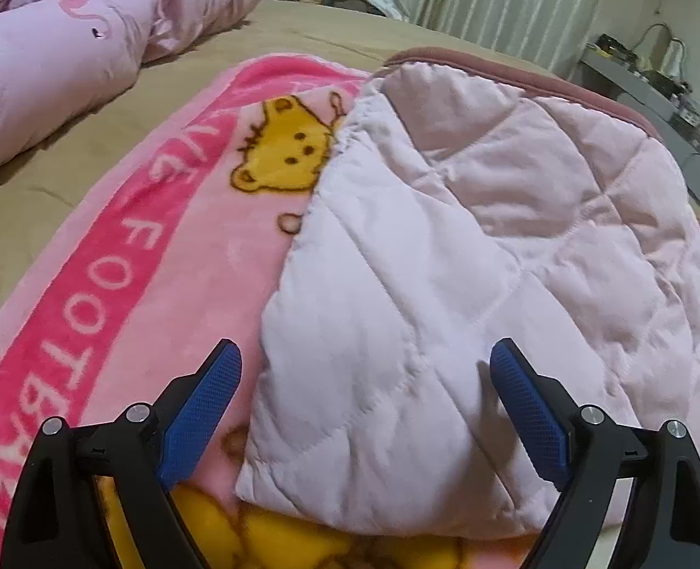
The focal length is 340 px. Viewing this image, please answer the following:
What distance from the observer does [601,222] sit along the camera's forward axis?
0.465 ft

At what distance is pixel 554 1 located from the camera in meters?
1.50

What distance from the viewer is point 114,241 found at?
23.2 centimetres

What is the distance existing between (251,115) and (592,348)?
0.36 metres

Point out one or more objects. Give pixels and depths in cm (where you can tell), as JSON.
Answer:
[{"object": "pink cartoon blanket", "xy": [105, 257], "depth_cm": 22.1}, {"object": "pale pink quilted jacket", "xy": [502, 257], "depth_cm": 15.0}, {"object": "tan bed", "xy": [62, 151]}, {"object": "bunched pink duvet", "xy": [44, 52]}]

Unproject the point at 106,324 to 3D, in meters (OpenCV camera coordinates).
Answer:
(-0.168, 0.031, 0.190)

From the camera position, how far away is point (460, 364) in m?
0.12

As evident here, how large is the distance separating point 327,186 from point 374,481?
13.3 centimetres

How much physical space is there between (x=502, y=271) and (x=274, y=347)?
4.11 inches

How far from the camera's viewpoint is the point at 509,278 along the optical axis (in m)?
0.14

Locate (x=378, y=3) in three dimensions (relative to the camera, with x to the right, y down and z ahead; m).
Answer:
(0.165, -1.808, 1.646)

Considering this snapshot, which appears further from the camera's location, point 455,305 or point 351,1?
point 351,1

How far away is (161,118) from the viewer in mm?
358

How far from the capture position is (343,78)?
472 millimetres

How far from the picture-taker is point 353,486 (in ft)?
0.37

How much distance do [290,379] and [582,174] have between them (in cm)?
17.6

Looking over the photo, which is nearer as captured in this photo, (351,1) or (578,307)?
(578,307)
